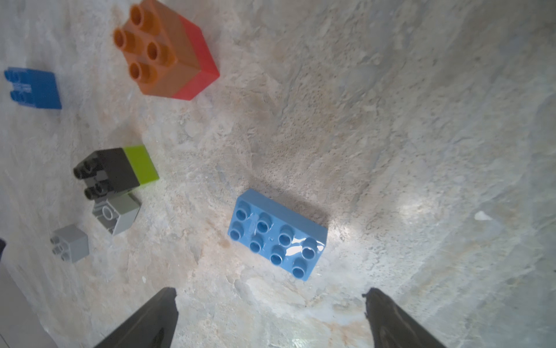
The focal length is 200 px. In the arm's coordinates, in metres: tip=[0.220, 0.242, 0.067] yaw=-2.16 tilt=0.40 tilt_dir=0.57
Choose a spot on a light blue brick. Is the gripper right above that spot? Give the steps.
Light blue brick: pixel (276, 235)
Where the gripper would land: (293, 245)
Error right in the image ~ -0.011 m
Error up in the image ~ 0.004 m
Image right, in the arm's axes = (cos(yaw), sin(yaw)) = (cos(-2.16), sin(-2.16)) = (-0.556, -0.831)
Image up, in the arm's axes = (-sin(yaw), cos(yaw)) = (0.831, -0.556)
Move = error right * image right + error up * image up = -0.011 * (-0.556, -0.831) + 0.004 * (0.831, -0.556) = (0.009, 0.007) m
New position = tip + move = (0.220, 0.242) + (0.009, 0.007) = (0.229, 0.249) m
Length of the move = sqrt(0.009**2 + 0.007**2) = 0.011 m
Lined up (within 0.02 m)? 0.011 < 0.02, so yes
